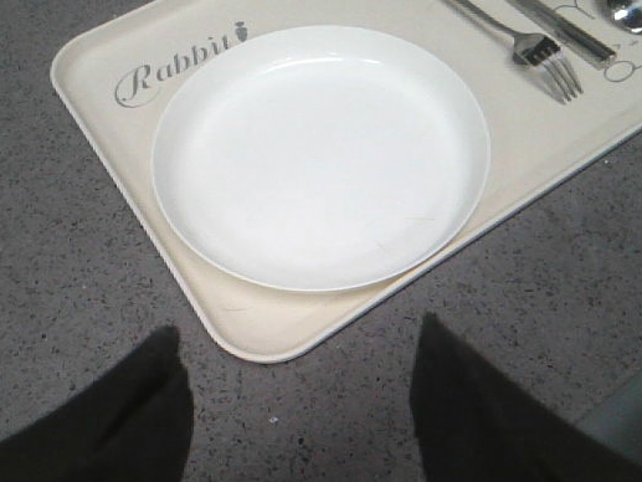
Where along the depth axis is the plate located at 321,158, counting from the camera? Report lengths in mm. Use a full sentence.

The plate located at 321,158 appears at a camera distance of 351 mm.

The plate located at 321,158: how wide? Report lengths in mm. Use a full sentence.

Measured across, the plate located at 321,158 comes to 182 mm.

Judging from the image, how far is the fork located at 535,50 from the plate located at 321,158? Report lengths in mm. Use a full sentence.

The distance of the fork located at 535,50 from the plate located at 321,158 is about 146 mm.

